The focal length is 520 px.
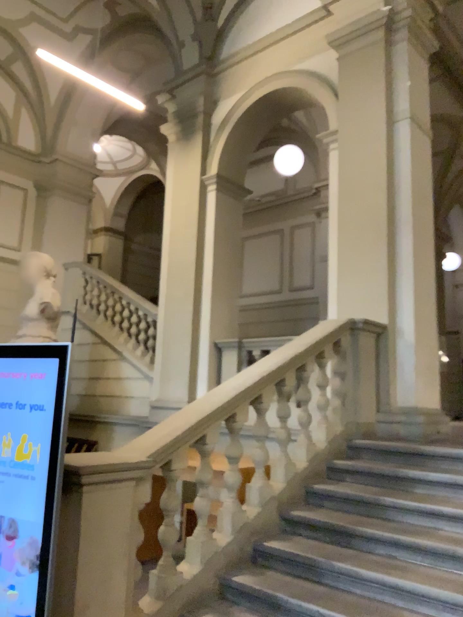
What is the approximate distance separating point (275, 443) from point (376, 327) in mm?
1581

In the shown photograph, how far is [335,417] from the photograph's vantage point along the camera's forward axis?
4.39m

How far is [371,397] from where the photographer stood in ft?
15.0

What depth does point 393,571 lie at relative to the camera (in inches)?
111

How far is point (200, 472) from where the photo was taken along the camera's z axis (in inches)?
123

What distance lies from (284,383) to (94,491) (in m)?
1.83

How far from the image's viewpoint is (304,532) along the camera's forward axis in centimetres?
337

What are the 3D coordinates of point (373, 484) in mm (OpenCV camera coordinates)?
(1000, 1259, 3678)

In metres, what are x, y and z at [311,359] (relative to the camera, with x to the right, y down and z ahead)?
(0.63, 0.42, 4.19)

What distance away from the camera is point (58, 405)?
7.27 feet

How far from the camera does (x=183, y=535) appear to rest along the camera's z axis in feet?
9.77

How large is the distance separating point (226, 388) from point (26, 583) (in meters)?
1.57

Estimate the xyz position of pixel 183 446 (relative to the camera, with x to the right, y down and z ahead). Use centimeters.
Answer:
(-28, 80, 298)

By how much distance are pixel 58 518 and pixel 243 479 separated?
6.11ft

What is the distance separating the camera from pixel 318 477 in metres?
3.90

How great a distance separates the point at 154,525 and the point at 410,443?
212cm

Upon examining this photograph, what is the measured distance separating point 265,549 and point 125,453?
1284mm

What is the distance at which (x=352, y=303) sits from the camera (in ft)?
16.3
